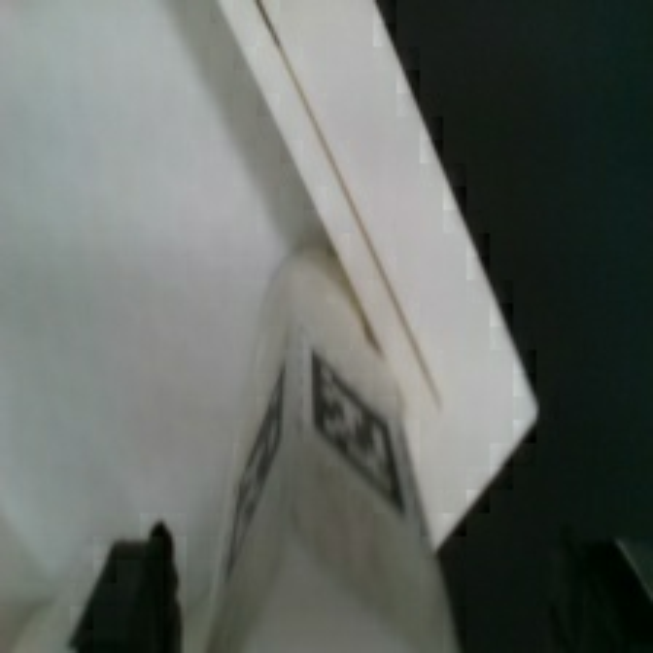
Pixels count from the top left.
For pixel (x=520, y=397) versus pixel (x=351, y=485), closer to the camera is pixel (x=351, y=485).
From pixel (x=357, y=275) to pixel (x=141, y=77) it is 7 centimetres.
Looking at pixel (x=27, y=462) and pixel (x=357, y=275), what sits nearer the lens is pixel (x=357, y=275).
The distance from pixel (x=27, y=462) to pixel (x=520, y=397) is 15 centimetres.
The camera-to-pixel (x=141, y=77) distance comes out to 13 centimetres.
